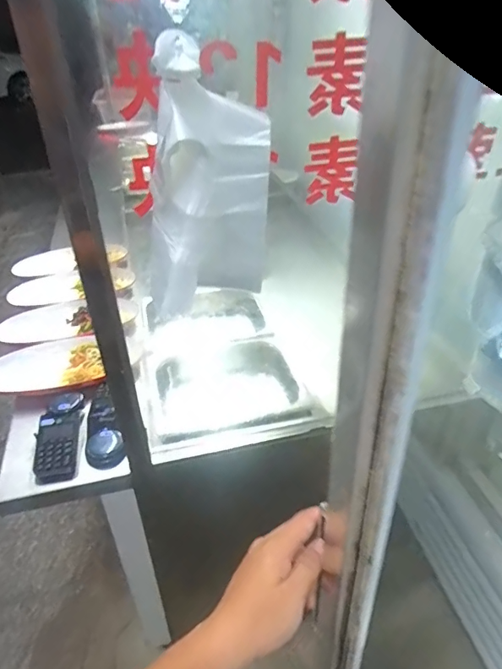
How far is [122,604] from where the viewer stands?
138.9 centimetres

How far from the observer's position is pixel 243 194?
0.573 meters

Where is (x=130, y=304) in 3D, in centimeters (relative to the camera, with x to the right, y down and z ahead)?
(-30.4, -7.6, 121.5)

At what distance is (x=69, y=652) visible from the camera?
52.12 inches

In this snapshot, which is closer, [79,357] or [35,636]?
[79,357]

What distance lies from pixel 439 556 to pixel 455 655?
0.292 m

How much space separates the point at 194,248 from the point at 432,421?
899 mm

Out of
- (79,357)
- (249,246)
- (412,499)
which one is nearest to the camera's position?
(249,246)

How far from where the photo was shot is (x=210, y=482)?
0.965 meters

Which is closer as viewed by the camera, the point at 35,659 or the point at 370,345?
the point at 370,345

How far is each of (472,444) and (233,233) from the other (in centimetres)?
90.8

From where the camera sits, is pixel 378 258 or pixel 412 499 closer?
pixel 378 258

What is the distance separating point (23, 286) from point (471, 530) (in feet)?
4.413

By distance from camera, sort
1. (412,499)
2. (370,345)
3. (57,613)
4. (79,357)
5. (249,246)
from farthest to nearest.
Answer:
(57,613), (412,499), (79,357), (249,246), (370,345)

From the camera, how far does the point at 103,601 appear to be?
1.413 meters

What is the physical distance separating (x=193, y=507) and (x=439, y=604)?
2.597 feet

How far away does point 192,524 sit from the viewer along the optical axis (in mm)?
1015

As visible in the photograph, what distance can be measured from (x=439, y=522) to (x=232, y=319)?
0.766 meters

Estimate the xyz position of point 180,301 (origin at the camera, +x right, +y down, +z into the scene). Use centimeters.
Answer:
(-8.9, -4.2, 60.6)

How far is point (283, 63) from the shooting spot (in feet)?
1.828

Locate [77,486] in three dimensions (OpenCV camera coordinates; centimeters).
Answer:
(-30.6, 26.7, 84.7)

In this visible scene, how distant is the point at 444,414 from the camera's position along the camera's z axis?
1200 mm

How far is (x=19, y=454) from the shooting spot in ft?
2.904
